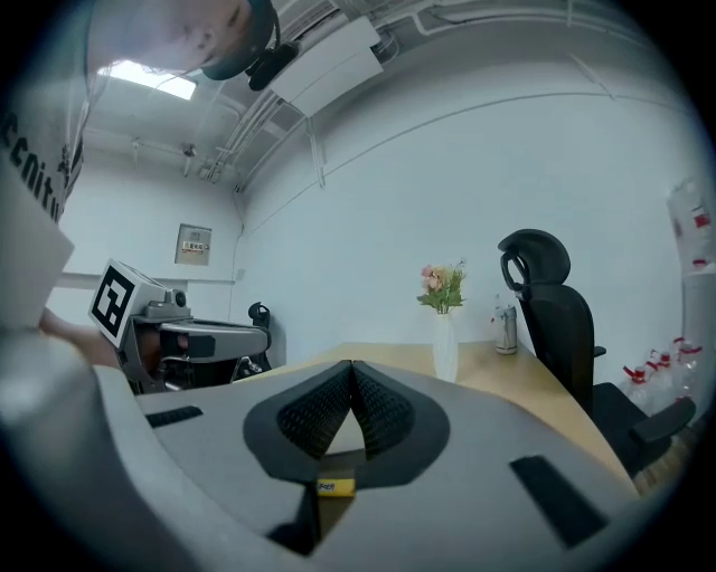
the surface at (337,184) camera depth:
126 centimeters
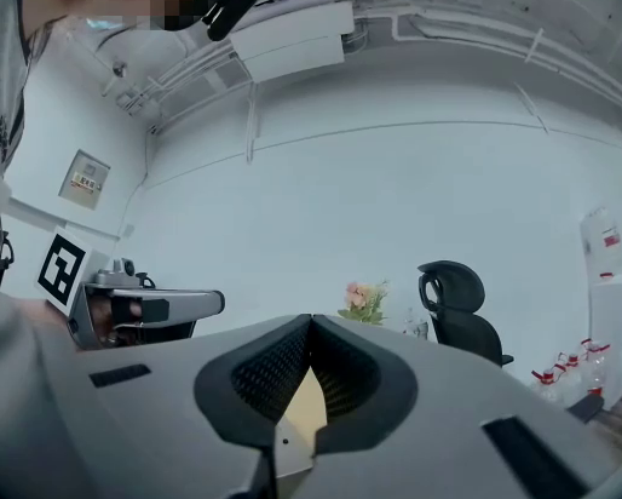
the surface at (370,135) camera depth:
108 centimeters
